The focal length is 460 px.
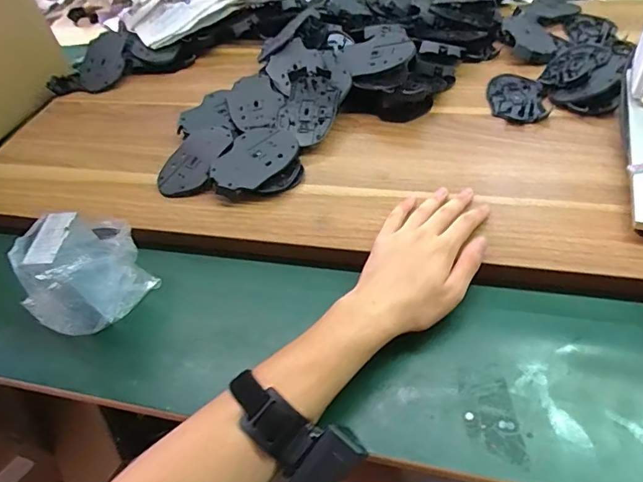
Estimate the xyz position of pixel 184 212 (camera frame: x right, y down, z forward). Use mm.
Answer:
(-155, -33, 529)

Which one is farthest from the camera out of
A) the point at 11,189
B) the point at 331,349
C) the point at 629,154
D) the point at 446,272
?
the point at 11,189

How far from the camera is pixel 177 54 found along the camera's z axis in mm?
784

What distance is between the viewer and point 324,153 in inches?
22.53

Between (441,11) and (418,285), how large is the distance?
553 millimetres

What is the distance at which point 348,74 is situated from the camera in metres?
0.620

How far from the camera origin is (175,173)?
0.565 meters

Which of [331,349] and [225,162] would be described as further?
[225,162]

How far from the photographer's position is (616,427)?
351 millimetres

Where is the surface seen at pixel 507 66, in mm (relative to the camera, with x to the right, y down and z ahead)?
(277, -259, 671)

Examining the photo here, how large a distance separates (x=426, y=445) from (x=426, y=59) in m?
0.523

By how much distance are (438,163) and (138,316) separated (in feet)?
1.224

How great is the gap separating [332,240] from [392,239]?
0.075m

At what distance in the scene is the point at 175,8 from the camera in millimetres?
814

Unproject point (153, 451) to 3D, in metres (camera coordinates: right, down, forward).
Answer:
(-0.122, 0.153, 0.345)

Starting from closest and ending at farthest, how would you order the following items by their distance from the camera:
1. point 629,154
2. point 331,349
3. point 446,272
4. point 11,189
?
1. point 331,349
2. point 446,272
3. point 629,154
4. point 11,189

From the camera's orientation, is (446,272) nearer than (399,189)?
Yes

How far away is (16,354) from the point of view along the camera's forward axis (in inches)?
18.04

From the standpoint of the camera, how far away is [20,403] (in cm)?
89.7

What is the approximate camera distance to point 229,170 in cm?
53.3

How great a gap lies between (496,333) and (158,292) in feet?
1.132

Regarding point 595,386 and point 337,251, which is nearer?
point 595,386
